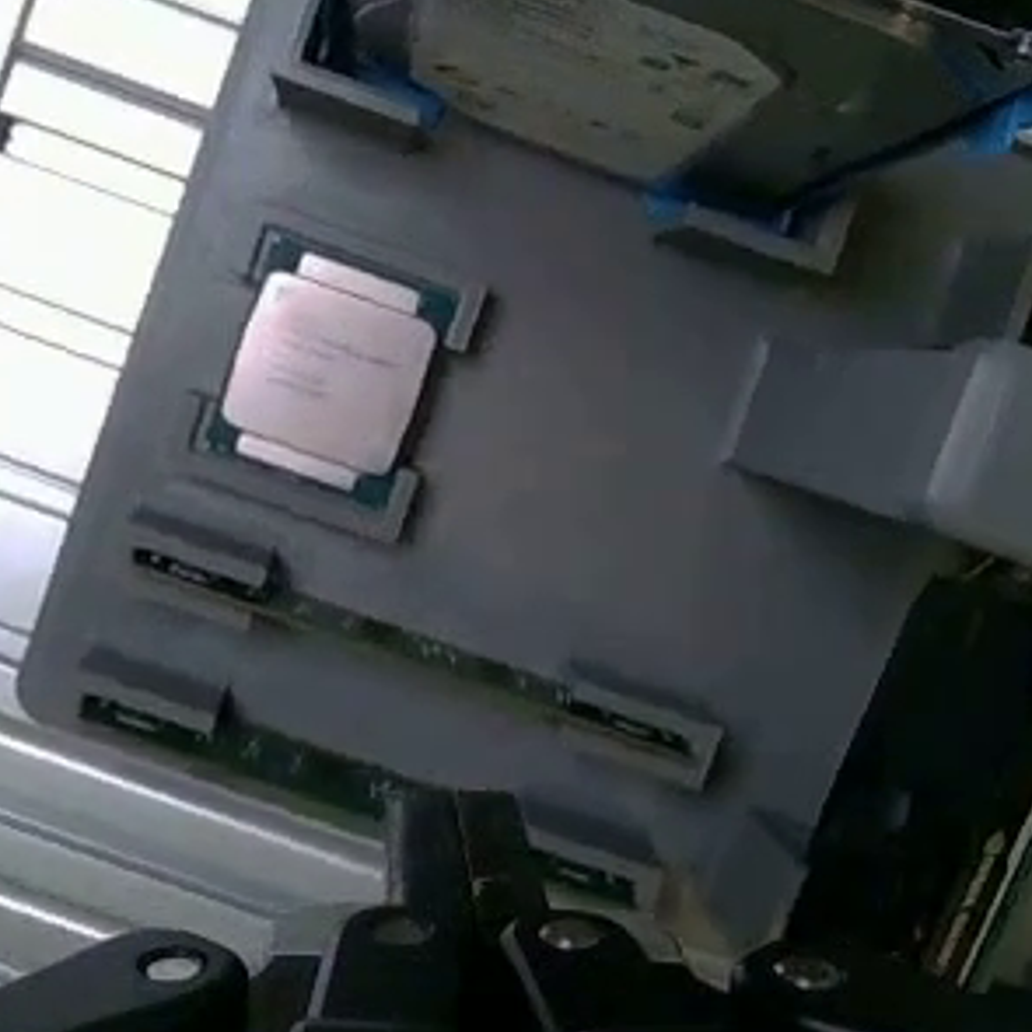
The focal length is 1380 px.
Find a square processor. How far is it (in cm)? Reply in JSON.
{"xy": [334, 355], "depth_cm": 31.6}
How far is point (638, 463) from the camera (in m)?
0.330
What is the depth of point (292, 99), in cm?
31.1
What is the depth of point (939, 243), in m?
0.326
